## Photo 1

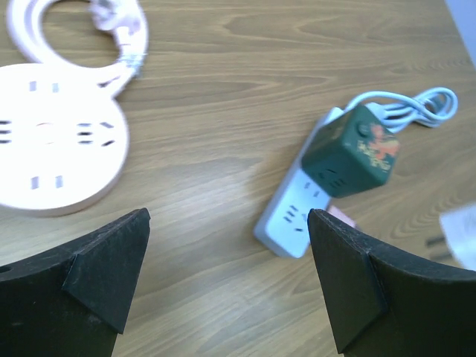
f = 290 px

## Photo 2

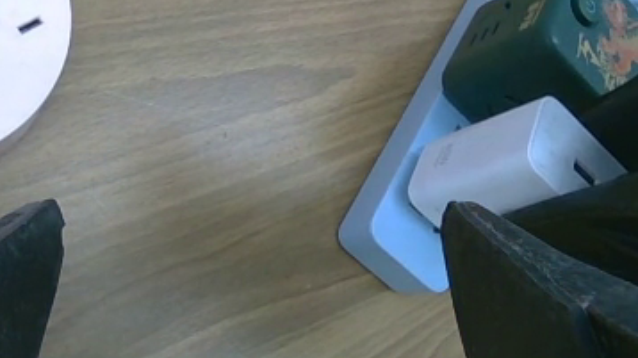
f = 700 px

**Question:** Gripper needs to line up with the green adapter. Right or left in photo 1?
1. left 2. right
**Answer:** 2.

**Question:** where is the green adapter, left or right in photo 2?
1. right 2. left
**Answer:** 1.

